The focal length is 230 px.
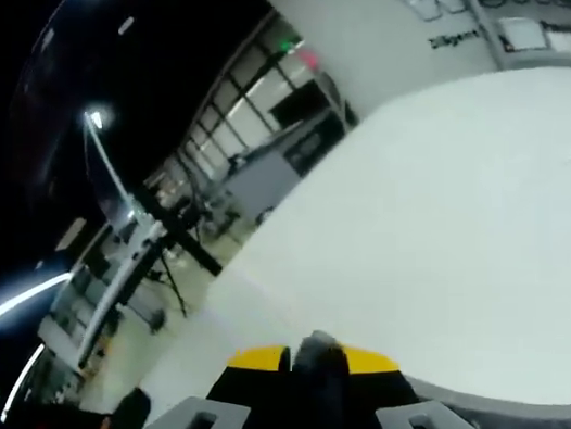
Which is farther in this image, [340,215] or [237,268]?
[237,268]

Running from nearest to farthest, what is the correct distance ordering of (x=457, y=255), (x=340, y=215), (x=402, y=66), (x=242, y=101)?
(x=457, y=255) → (x=340, y=215) → (x=402, y=66) → (x=242, y=101)

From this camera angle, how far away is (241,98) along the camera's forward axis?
3.786m

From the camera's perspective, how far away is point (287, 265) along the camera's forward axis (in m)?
0.281

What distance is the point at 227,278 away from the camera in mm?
364

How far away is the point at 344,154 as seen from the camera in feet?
1.659

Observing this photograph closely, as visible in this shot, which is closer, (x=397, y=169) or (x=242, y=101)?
(x=397, y=169)

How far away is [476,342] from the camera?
7.9cm

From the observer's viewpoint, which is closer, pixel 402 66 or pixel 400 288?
pixel 400 288

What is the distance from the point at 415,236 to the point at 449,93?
55.9 cm

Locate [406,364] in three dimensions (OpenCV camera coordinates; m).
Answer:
(0.071, 0.088, 0.100)

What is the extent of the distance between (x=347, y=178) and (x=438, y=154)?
0.524 feet

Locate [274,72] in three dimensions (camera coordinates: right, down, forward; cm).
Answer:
(-21.9, -220.1, 305.0)

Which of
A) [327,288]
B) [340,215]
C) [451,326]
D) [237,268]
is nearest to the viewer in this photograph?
[451,326]

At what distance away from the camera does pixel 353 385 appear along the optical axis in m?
0.063

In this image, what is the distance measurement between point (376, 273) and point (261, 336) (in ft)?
0.415

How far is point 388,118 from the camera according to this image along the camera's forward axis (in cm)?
56.0

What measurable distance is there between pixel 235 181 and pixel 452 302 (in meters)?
2.615

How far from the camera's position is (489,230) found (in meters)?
0.127

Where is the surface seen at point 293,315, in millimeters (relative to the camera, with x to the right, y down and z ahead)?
(7, 94, 200)

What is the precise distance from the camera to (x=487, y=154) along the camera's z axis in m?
0.188

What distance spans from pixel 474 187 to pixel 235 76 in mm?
4308

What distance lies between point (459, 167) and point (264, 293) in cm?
27.9
